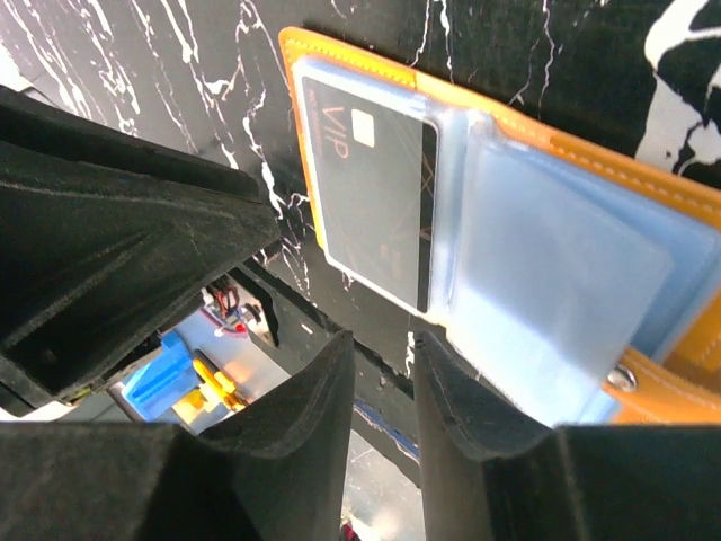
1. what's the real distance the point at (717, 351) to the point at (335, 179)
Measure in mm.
130 millimeters
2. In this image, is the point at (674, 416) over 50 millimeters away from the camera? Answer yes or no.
Yes
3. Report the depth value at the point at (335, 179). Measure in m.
0.183 meters
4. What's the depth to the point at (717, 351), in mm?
112 millimeters
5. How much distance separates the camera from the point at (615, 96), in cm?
10.4 centimeters
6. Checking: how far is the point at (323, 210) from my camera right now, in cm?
20.3 centimeters
